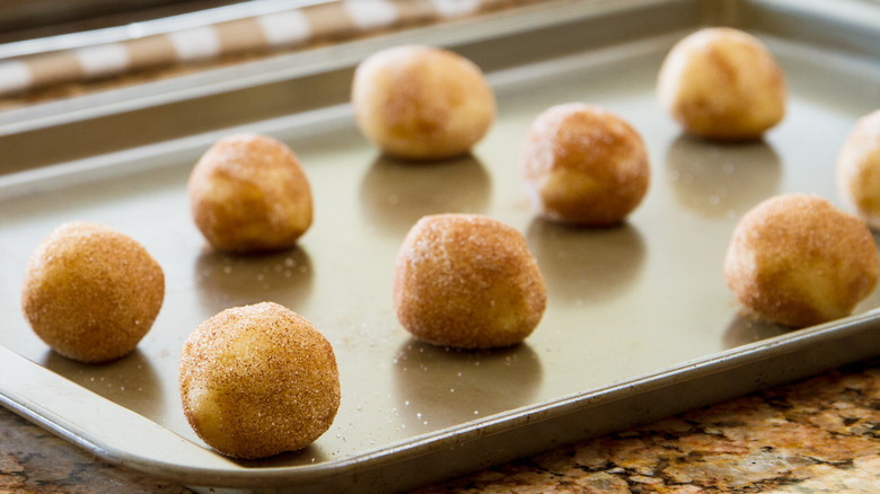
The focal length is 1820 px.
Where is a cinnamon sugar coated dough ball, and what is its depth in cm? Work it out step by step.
Position in the image: (258, 381)
Endpoints: (179, 367), (339, 396)
Apparent size = √((339 - 179)² + (396 - 367)²) = 163 px
True size ≈ 3.8 cm
Distance from the camera = focal length · true size / apparent size = 1820 · 3.8 / 163 = 42.4 cm
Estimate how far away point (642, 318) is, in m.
0.519
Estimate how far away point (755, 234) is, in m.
0.504
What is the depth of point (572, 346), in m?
0.499
